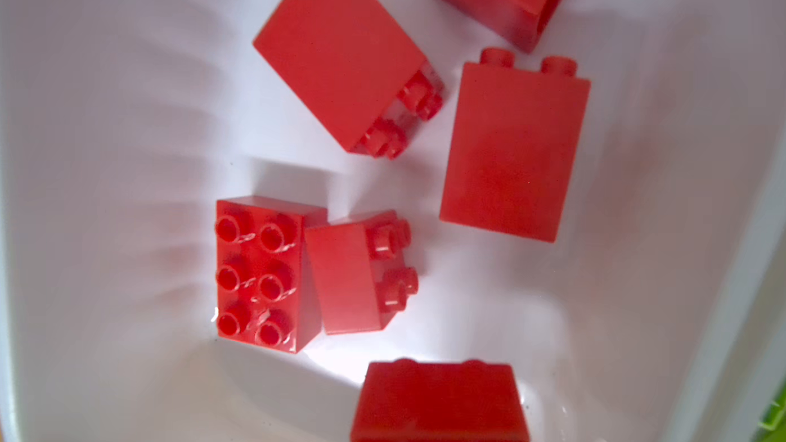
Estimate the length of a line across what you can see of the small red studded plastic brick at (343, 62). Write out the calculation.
Physical size ≈ 3.2 cm
Opposite edges: (301, 100), (394, 19)
Size in the image = √((394 − 301)² + (100 − 19)²) = 123 px
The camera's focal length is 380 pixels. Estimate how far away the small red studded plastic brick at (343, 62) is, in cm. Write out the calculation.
Depth = focal length × physical size / size in the image = 380 × 3.2 / 123 = 9.9 cm
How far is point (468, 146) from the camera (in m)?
0.100
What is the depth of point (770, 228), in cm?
6.2
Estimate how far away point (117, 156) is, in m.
0.110
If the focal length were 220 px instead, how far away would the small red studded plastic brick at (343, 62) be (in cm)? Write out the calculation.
Depth = focal length × physical size / size in the image = 220 × 3.2 / 123 = 5.7 cm
